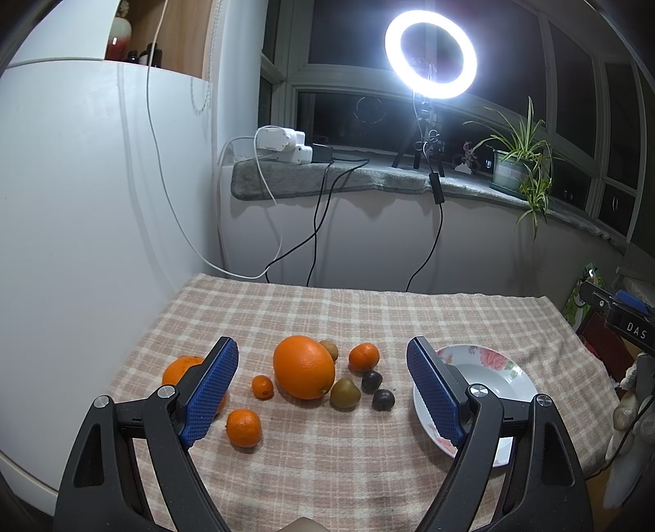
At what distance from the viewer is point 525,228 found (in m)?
0.511

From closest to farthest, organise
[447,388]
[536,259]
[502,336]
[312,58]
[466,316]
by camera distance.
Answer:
[447,388], [502,336], [466,316], [536,259], [312,58]

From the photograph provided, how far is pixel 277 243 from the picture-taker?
23.06 inches

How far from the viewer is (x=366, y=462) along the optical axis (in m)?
0.191

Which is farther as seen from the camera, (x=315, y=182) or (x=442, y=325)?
(x=315, y=182)

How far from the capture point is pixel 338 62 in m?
0.906

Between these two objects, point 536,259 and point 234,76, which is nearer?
point 234,76

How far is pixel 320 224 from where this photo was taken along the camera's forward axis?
1.823ft

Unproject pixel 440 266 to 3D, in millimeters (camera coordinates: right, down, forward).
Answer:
(299, -16, 590)

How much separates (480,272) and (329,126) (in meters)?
0.988

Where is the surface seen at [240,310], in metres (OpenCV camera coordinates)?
(-0.129, 0.060, 0.381)

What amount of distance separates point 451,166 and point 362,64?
670 mm

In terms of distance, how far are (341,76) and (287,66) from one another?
0.265m

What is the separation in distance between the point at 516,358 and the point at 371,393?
24.4cm

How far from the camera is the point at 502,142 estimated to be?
492 mm

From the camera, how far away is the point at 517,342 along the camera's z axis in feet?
1.081

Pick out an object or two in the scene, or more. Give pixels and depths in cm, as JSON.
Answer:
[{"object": "big orange", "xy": [303, 367], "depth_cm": 24.0}, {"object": "checked cloth", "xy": [328, 450], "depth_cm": 20.3}]

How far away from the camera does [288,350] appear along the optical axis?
0.842 ft
